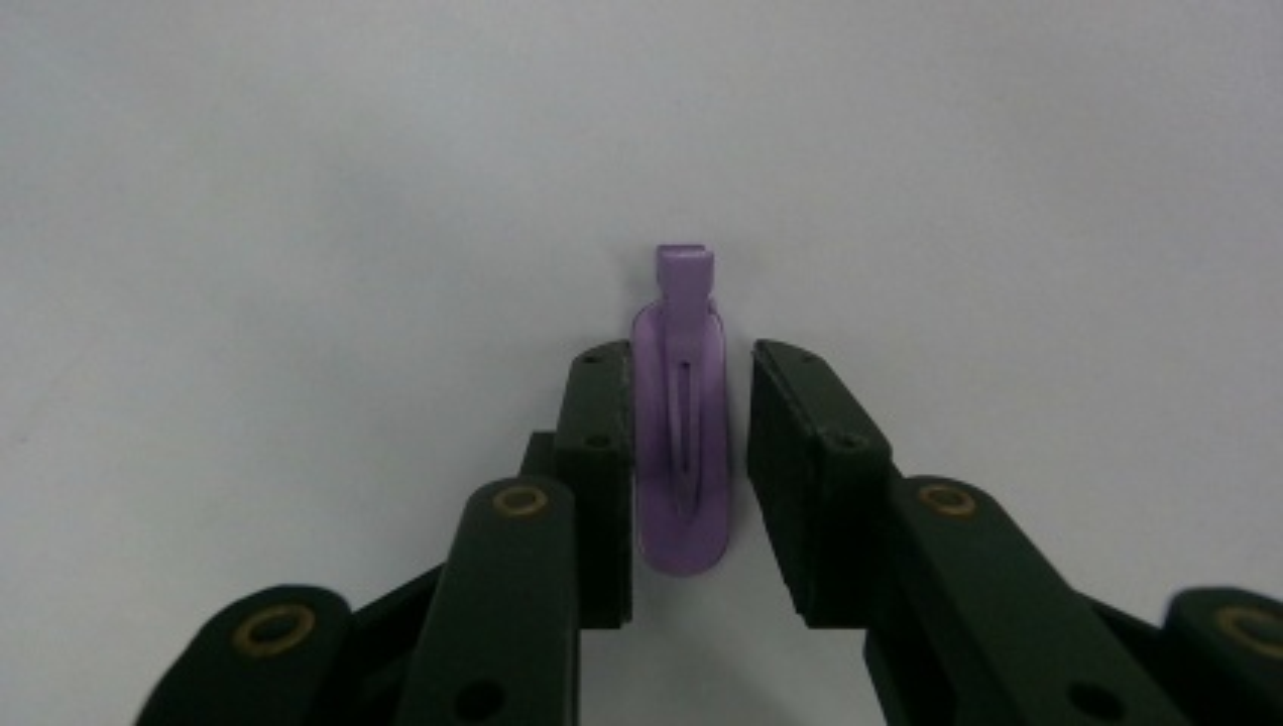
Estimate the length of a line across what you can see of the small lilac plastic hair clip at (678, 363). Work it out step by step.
True size ~ 5.1 cm
Edges: (676, 246), (684, 572)
Size in the image = sqrt((684 - 676)**2 + (572 - 246)**2) = 326 px
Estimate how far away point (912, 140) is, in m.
0.112
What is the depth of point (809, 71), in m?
0.111
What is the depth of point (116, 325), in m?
0.112
